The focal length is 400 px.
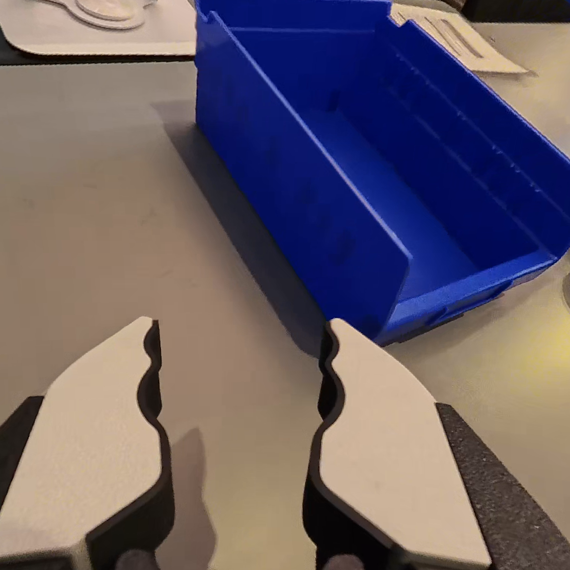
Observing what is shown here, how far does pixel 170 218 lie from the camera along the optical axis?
0.327 m

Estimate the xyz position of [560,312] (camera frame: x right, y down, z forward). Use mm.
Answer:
(259, 31, 411)

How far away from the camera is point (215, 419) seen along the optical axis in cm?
23.6

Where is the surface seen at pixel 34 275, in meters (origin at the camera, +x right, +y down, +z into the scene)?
(-0.169, -0.006, 0.256)

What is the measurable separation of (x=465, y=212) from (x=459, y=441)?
0.366 metres

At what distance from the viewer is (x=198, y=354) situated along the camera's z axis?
0.260 m

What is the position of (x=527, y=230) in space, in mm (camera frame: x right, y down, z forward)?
(202, -41, 374)

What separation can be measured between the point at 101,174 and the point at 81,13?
0.776 ft

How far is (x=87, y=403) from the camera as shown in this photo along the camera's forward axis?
0.082 metres

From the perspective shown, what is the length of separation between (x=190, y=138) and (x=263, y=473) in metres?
0.311

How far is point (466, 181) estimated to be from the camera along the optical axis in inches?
16.02

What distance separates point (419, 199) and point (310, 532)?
0.414 metres

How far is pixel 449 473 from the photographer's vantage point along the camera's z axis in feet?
0.242

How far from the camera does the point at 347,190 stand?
24.6cm

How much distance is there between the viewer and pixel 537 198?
0.366 m

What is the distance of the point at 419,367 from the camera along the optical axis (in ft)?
1.035
